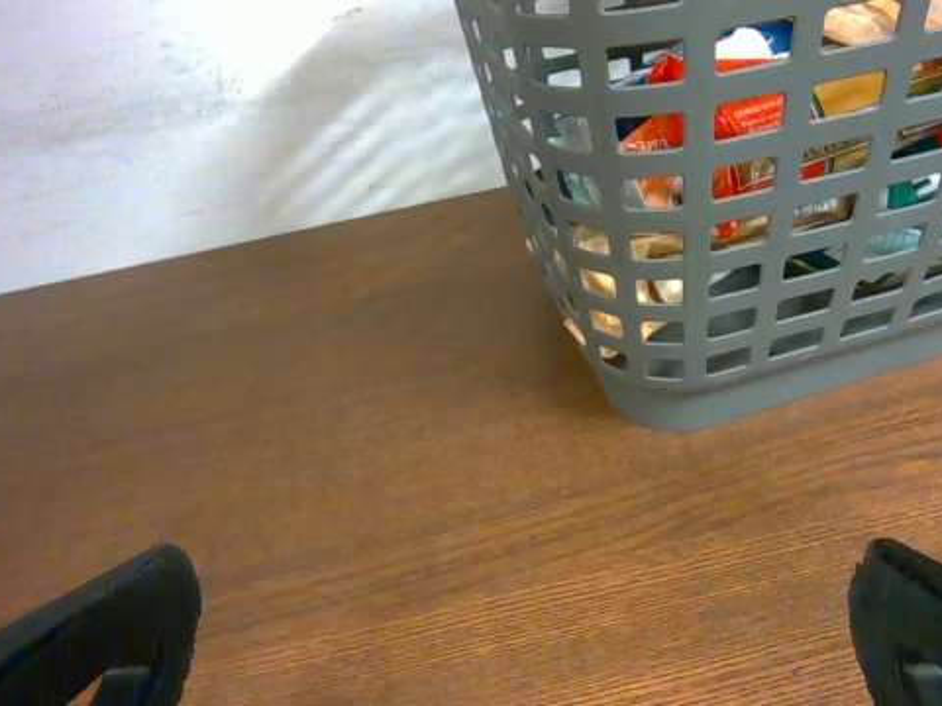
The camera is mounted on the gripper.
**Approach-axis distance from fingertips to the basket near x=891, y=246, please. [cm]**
approximately 19.7 cm

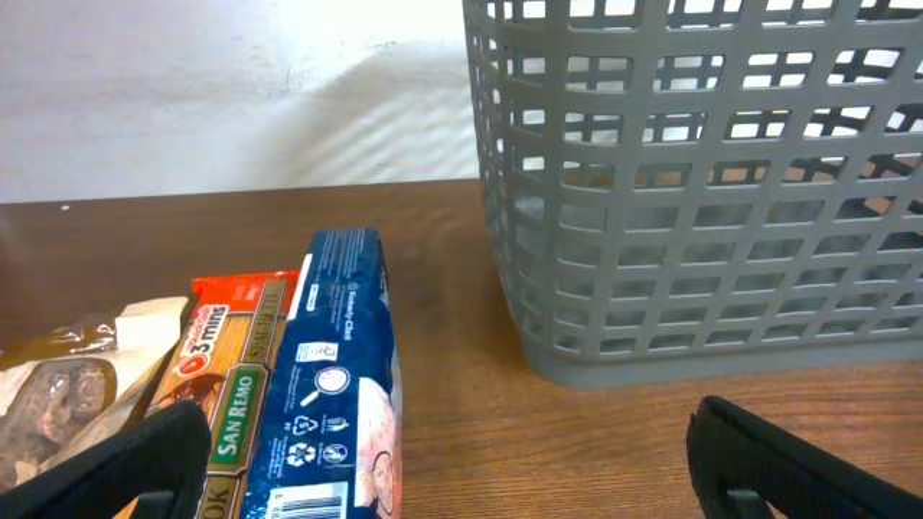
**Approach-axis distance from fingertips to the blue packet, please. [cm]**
approximately 6.7 cm

